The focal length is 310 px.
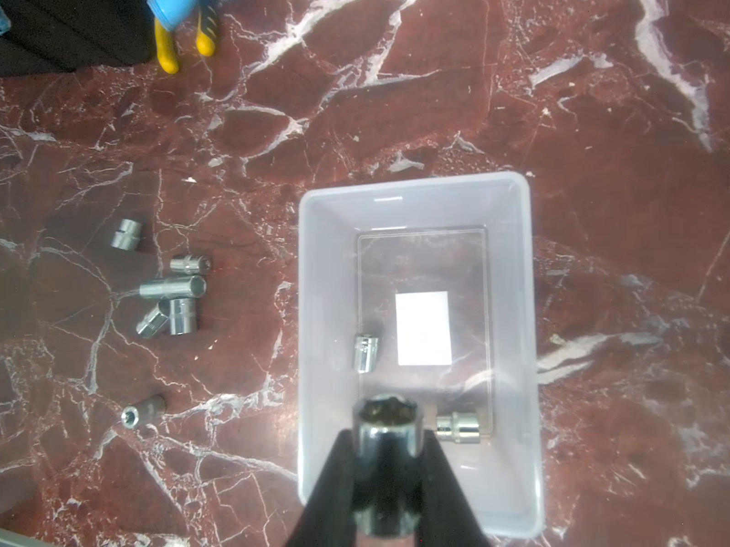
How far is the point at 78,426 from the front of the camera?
285 millimetres

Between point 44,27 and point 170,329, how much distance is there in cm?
23.2

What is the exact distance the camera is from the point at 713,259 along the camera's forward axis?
0.552 ft

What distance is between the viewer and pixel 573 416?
0.184 m

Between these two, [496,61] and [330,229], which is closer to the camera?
[330,229]

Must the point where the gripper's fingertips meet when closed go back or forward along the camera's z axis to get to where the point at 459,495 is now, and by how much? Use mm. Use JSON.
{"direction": "back", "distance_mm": 29}

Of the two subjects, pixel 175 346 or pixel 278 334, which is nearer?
pixel 278 334

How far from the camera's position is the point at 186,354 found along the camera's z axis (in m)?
0.260

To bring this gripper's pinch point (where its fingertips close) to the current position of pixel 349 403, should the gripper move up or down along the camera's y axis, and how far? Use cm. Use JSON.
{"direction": "down", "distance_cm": 3.0}

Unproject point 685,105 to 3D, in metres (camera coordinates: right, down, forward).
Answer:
(0.197, -0.096, 0.176)

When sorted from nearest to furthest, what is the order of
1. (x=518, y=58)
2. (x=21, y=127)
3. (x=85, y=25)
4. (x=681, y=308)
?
(x=681, y=308) → (x=518, y=58) → (x=85, y=25) → (x=21, y=127)

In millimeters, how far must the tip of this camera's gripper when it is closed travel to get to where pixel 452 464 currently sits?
100

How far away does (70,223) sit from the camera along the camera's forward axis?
301mm

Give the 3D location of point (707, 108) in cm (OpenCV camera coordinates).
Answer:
(20.8, -9.3, 17.3)

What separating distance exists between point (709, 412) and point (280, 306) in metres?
0.276

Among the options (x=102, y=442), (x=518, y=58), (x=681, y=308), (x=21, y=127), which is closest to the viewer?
(x=681, y=308)

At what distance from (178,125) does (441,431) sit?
1.013ft

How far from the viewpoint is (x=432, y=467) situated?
75 mm

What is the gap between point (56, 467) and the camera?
0.288m

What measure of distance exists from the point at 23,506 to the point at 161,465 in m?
0.152

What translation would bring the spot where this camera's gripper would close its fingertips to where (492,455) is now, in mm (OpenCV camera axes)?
(68, 48, 79)

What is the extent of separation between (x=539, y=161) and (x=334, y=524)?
215 millimetres

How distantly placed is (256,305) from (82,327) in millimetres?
174

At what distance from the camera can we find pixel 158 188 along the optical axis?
27.7 centimetres

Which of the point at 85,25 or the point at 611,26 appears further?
the point at 85,25

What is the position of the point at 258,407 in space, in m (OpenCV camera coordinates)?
(-0.080, 0.094, 0.240)

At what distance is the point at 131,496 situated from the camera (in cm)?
26.6
